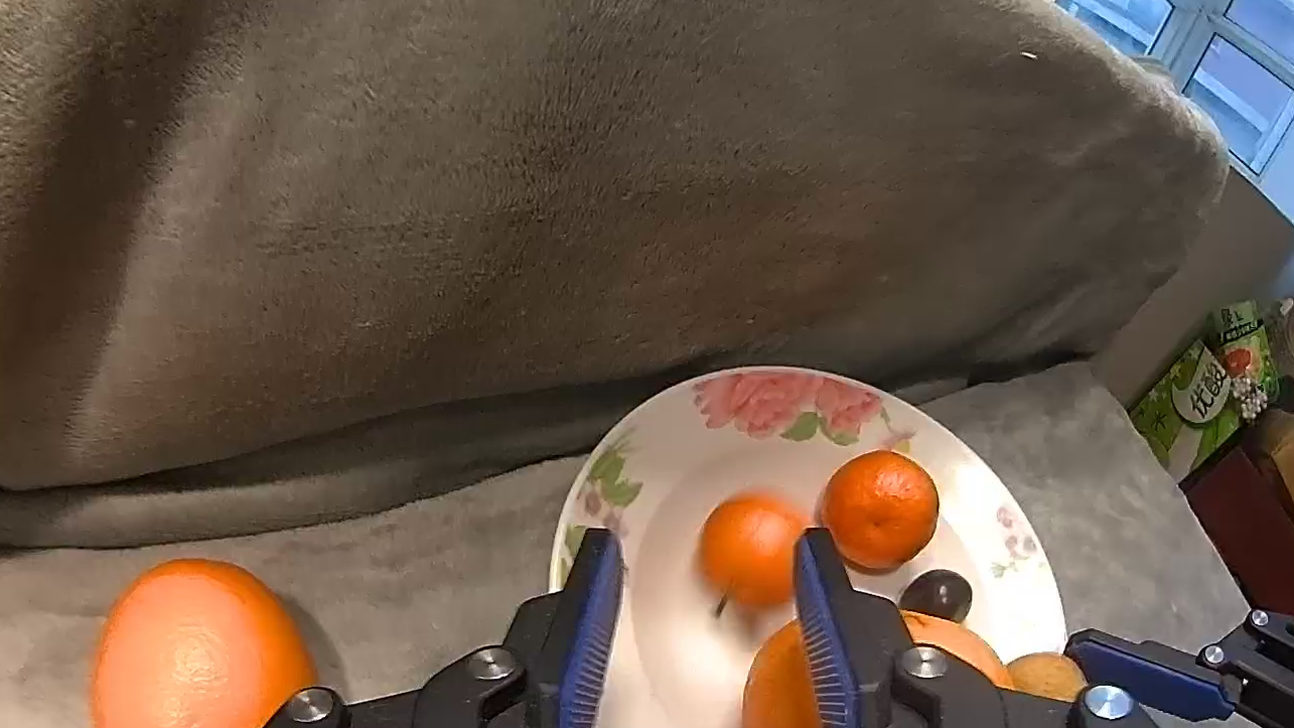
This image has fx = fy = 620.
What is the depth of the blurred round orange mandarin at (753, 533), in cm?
18.3
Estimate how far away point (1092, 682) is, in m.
0.144
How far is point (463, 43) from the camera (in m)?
0.092
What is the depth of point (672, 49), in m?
0.112
